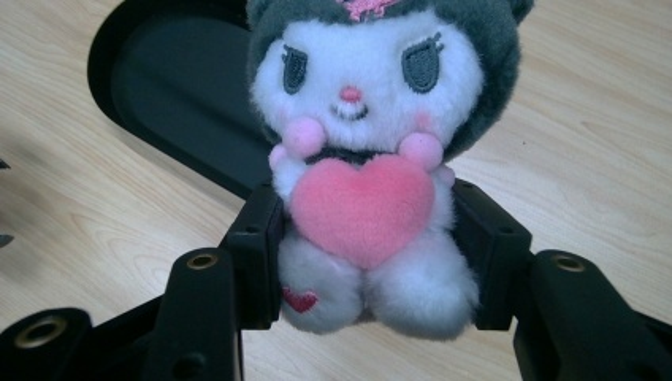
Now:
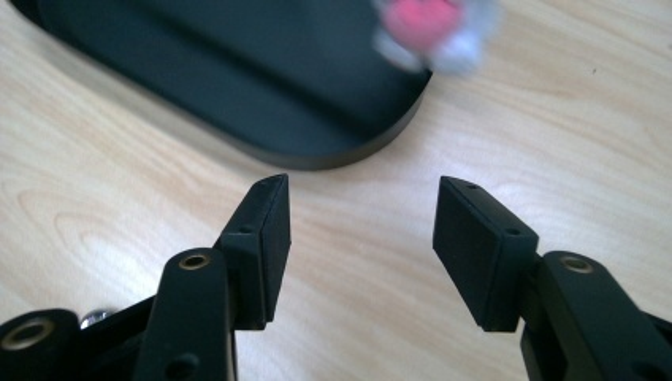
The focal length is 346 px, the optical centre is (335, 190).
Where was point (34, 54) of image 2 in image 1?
[111, 136]
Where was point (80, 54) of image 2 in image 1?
[144, 136]
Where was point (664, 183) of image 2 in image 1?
[571, 230]
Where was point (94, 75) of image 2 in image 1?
[154, 151]
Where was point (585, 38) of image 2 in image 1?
[519, 117]
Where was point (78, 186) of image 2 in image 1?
[149, 235]
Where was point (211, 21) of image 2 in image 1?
[238, 109]
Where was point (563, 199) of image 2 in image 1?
hidden
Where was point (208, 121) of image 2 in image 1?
[239, 189]
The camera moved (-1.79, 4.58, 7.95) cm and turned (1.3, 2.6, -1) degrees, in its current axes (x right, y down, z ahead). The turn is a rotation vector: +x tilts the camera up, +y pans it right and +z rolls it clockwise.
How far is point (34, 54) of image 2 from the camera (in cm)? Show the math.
In image 1: (111, 136)
Lens distortion: small
Without the rotation = (111, 136) rotated by (-1.3, -2.6, 1) degrees = (90, 138)
Parallax in y = 138 - 54 = 84 px
Pixels from centre = 138 - 190 = -52 px
Depth = (focal length * move down - pixels from centre * move ahead) / parallax = (346 * 4.58 - (-52) * 7.95) / 84 = (1584.68 - (-413.4)) / 84 = 1998.08 / 84 = 23.8 cm
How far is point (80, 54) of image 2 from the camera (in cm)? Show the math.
In image 1: (144, 136)
Lens distortion: small
Without the rotation = (144, 136) rotated by (-1.3, -2.6, 1) degrees = (125, 139)
Parallax in y = 139 - 54 = 85 px
Pixels from centre = 139 - 190 = -51 px
Depth = (focal length * move down - pixels from centre * move ahead) / parallax = (346 * 4.58 - (-51) * 7.95) / 85 = (1584.68 - (-405.45)) / 85 = 1990.13 / 85 = 23.4 cm
